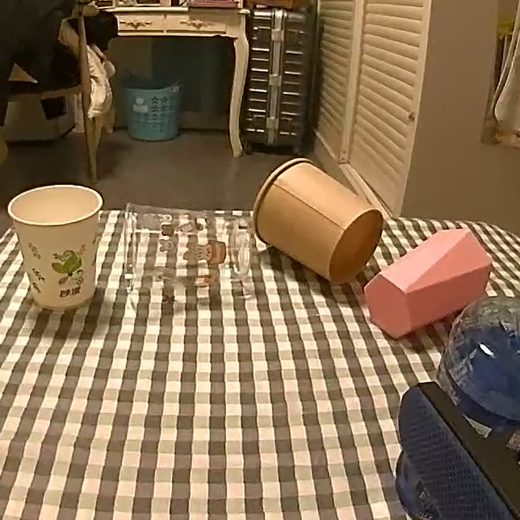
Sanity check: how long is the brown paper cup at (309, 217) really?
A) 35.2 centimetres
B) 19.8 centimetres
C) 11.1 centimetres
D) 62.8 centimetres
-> C)
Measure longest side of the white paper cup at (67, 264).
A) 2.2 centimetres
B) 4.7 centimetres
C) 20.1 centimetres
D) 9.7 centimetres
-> D)
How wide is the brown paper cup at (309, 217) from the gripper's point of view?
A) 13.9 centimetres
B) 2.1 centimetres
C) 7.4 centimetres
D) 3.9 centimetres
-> C)
